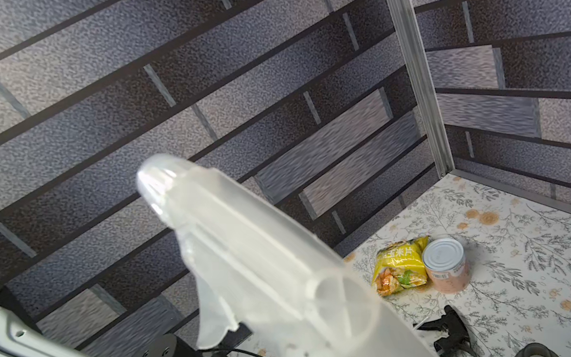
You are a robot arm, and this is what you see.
Looking at the surface at 458,82 and the surface at 517,236, the camera sits closer to the surface at 517,236.
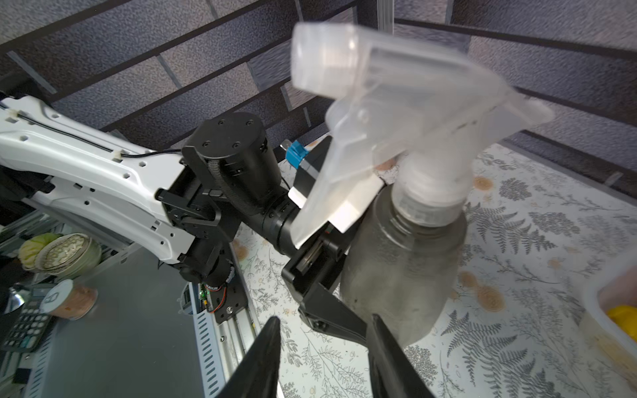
Looking at the surface at 467,385 and the surface at 538,41, the camera sits closer to the surface at 467,385.
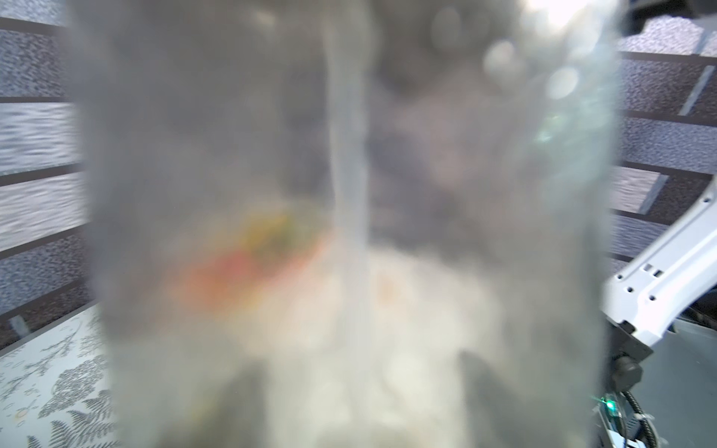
Looking at the surface at 87,332 and the surface at 636,114, the camera sits closer to the surface at 87,332.
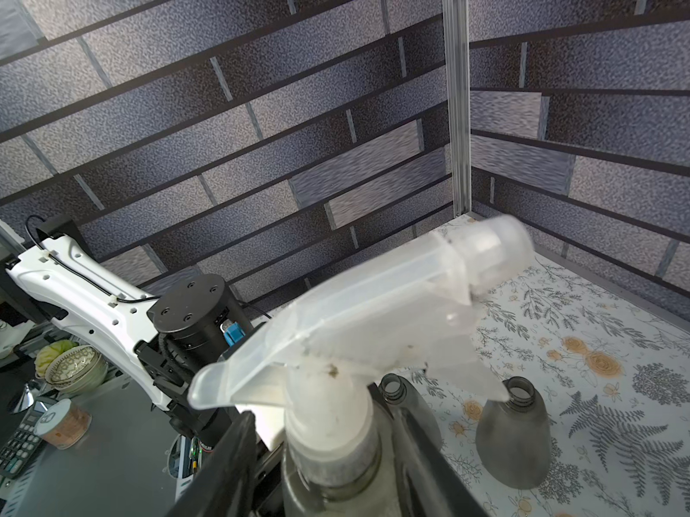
Looking at the surface at 564,456 and the surface at 68,422, the camera sits closer to the surface at 564,456.
